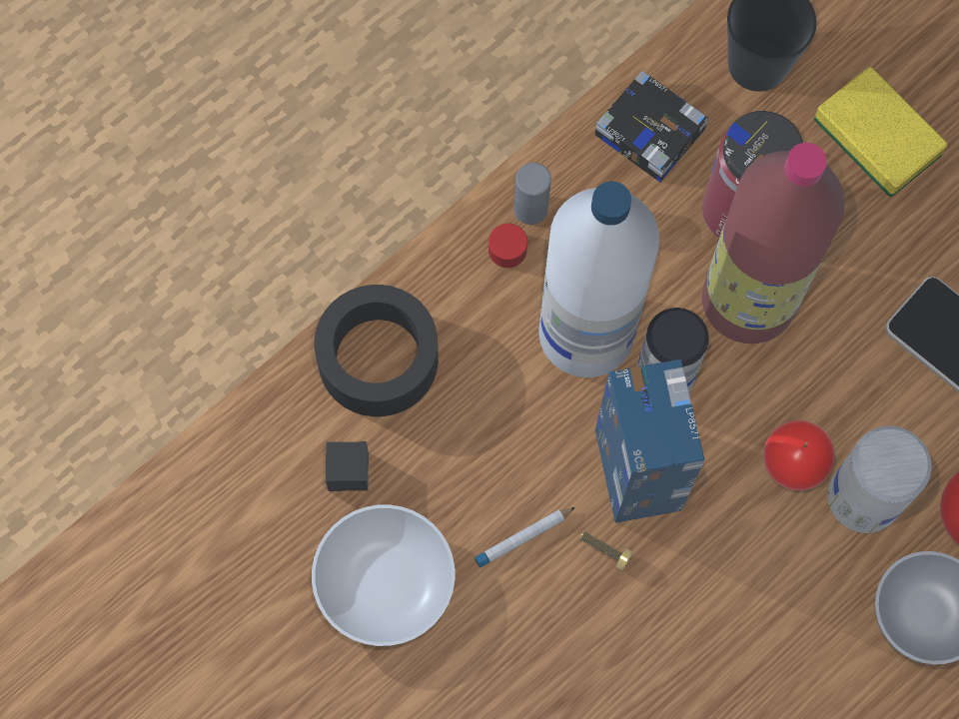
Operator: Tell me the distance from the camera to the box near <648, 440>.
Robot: 1.54 m
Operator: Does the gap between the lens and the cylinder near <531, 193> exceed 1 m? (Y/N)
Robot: Y
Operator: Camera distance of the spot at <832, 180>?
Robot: 1.52 m
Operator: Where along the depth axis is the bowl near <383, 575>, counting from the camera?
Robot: 1.67 m
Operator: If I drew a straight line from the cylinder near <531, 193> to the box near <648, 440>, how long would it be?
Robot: 0.29 m
